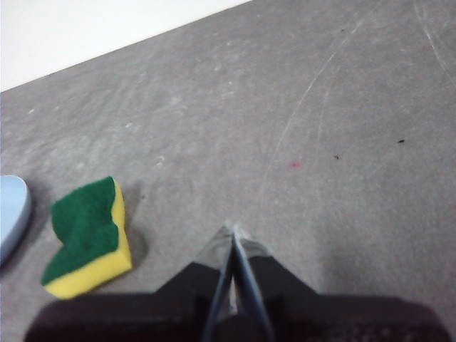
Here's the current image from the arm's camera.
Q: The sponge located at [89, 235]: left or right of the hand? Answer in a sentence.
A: From the hand's current position, the sponge located at [89, 235] is to the left.
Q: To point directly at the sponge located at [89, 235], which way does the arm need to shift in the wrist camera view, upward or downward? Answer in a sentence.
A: To be aimed dead at the sponge located at [89, 235], I should move in my camera view down.
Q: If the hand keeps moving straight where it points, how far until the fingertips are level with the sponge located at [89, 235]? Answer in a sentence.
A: The approach-axis offset between the TCP and the sponge located at [89, 235] is 11.5 cm.
